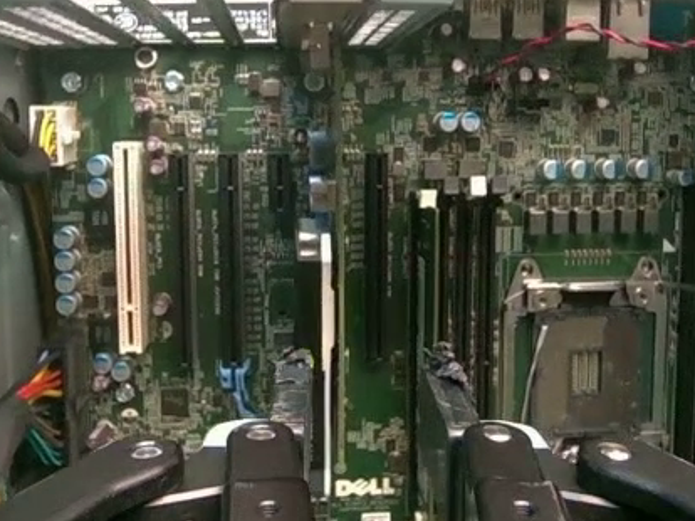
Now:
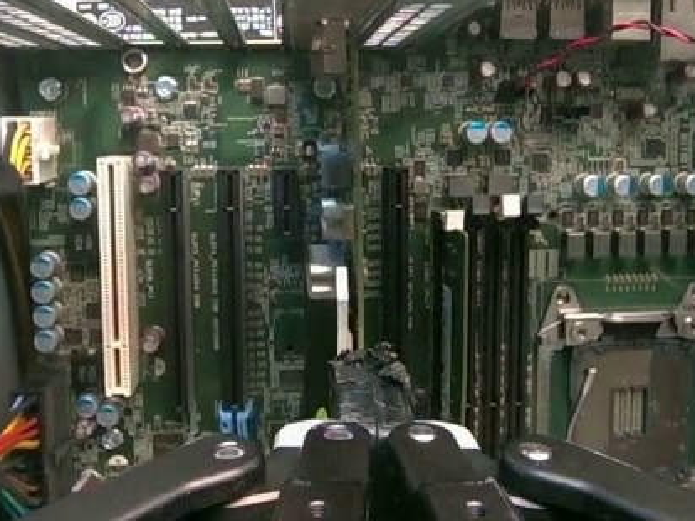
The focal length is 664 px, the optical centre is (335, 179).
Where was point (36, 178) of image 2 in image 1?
[60, 160]
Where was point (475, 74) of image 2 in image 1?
[448, 70]
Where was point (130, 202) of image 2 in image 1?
[141, 182]
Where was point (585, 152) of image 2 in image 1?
[546, 139]
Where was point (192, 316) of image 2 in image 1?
[196, 284]
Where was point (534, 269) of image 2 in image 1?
[501, 244]
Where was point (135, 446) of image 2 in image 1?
[144, 400]
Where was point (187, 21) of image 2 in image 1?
[192, 22]
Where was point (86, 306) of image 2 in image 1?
[102, 275]
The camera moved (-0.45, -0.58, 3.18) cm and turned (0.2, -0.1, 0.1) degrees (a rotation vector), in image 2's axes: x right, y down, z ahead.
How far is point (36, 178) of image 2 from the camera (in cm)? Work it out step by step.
Match in image 1: (60, 160)
Lens distortion: small
Without the rotation = (60, 160) rotated by (-0.2, 0.1, -0.1) degrees = (61, 163)
Disparity in x = 61 − 36 = 25 px
Pixels from centre = 61 − 335 = -274 px
Depth = (focal length × move right − pixels from centre × move ahead) / disparity = (664 × (-0.45) − (-274) × 3.18) / 25 = (-298.8 − (-871.32)) / 25 = 572.52 / 25 = 22.9 cm
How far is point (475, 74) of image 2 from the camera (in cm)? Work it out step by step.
Match in image 1: (448, 70)
Lens distortion: small
Without the rotation = (448, 70) rotated by (-0.2, 0.1, -0.1) degrees = (449, 72)
Disparity in x = 449 − 475 = -26 px
Pixels from centre = 449 − 335 = 114 px
Depth = (focal length × move right − pixels from centre × move ahead) / disparity = (664 × (-0.45) − 114 × 3.18) / (-26) = (-298.8 − 362.52) / (-26) = -661.32 / (-26) = 25.4 cm
